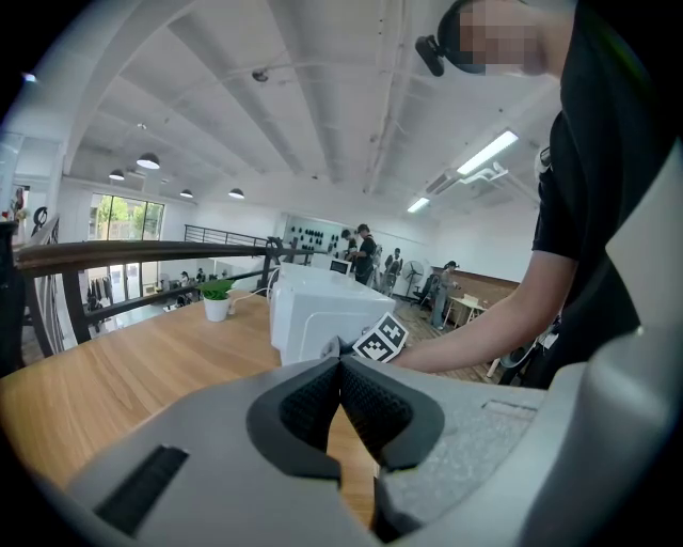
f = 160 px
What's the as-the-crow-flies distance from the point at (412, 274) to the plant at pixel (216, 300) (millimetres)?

Approx. 5202 millimetres.

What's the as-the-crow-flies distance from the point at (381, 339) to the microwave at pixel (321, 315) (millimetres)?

Approx. 159 millimetres.

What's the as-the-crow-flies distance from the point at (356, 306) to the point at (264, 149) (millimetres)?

Approx. 5280 millimetres.

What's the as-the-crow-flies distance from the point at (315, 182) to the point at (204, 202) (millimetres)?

Approx. 4458 millimetres.

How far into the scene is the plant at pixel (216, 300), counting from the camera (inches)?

Approx. 20.9 inches.

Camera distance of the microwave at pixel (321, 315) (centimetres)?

Approx. 37.9 centimetres.

